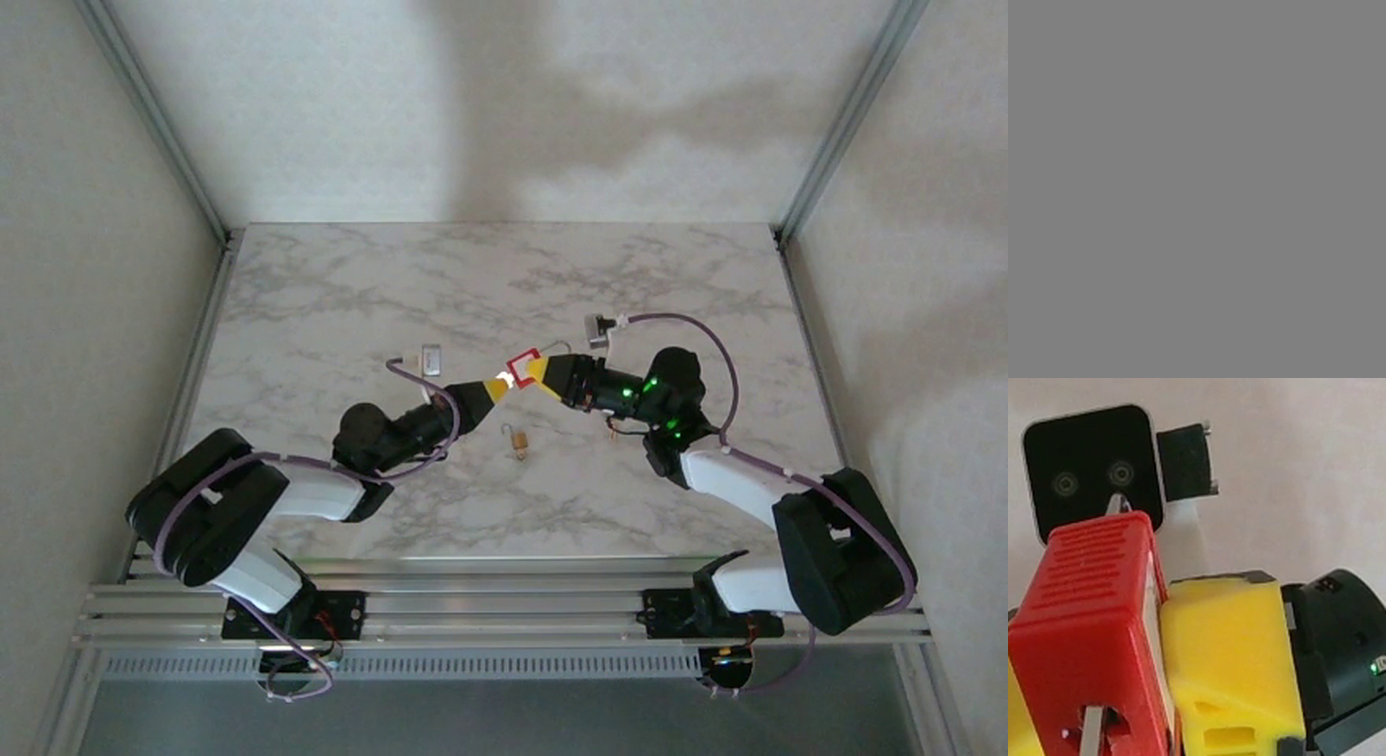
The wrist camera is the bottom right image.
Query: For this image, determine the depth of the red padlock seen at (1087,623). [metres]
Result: 0.089 metres.
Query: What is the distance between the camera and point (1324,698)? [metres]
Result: 0.193 metres.
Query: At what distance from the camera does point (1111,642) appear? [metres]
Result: 0.090 metres.
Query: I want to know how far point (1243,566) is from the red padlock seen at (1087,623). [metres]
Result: 0.633 metres.
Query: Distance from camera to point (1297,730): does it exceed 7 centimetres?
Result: Yes.
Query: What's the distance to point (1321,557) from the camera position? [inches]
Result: 28.7 inches.
